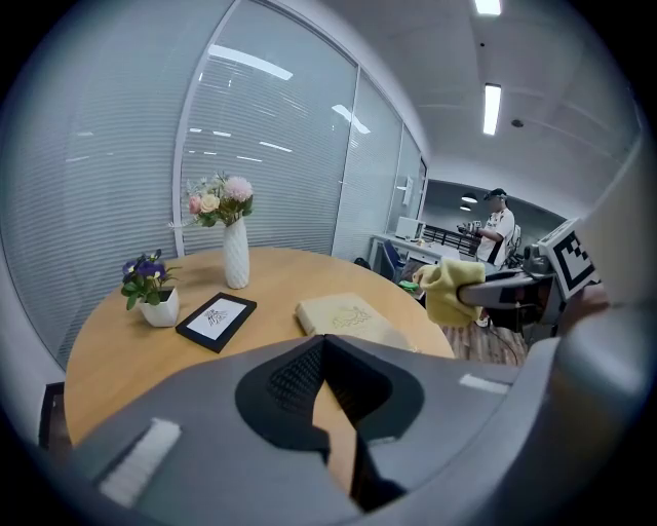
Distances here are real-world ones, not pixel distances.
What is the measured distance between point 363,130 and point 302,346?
1.691m

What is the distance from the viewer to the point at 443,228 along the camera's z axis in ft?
11.296

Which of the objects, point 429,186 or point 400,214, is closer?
point 400,214

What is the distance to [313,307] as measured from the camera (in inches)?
12.67

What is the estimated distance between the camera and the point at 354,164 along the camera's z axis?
122.6 cm

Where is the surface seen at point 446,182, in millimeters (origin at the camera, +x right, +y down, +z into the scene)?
(2896, -1916, 2959)

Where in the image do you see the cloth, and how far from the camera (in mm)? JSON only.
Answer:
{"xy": [452, 291], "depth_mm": 173}

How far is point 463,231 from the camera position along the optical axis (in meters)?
3.132

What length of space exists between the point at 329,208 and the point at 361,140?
2.448 feet

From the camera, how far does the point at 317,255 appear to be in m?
0.821

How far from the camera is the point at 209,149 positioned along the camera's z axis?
1.673 feet

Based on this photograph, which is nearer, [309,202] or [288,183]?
[288,183]

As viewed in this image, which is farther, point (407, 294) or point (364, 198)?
point (364, 198)

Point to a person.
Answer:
[499, 228]

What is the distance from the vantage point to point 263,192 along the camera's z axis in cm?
78.7

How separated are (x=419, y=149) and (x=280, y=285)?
3.441 meters

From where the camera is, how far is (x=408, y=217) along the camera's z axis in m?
2.790

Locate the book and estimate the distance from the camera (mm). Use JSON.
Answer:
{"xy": [345, 314], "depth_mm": 311}

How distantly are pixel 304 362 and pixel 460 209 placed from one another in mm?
4730

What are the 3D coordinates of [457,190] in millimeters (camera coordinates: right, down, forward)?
(3290, -1782, 3004)
